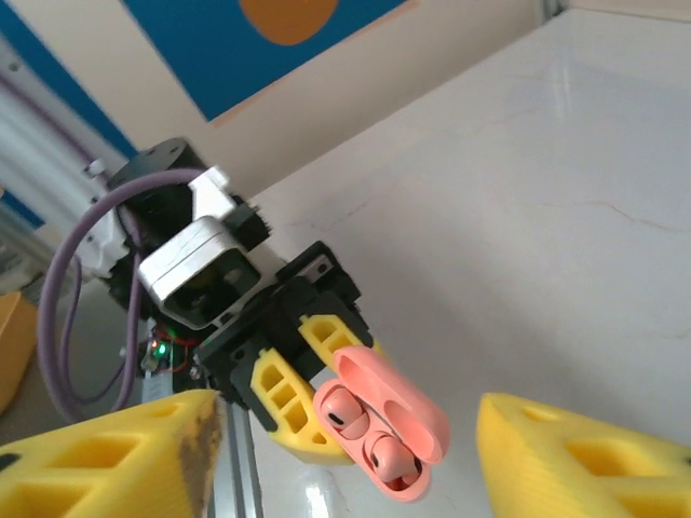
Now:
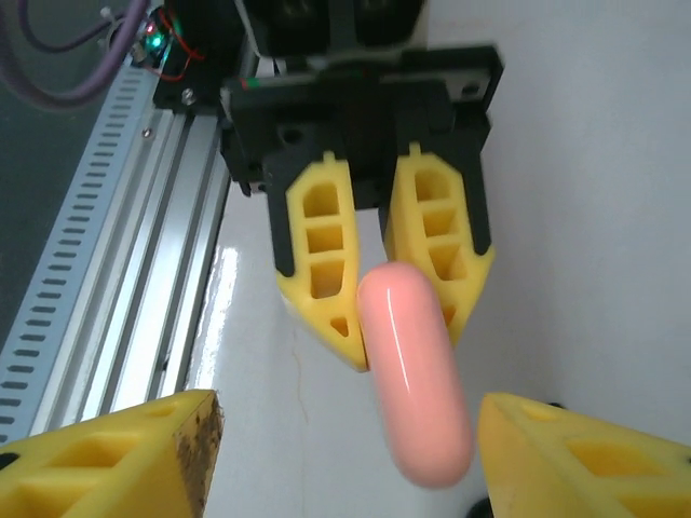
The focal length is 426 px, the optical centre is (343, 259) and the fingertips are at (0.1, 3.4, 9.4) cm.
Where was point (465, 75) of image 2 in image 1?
[313, 264]
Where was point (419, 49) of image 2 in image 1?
[281, 267]
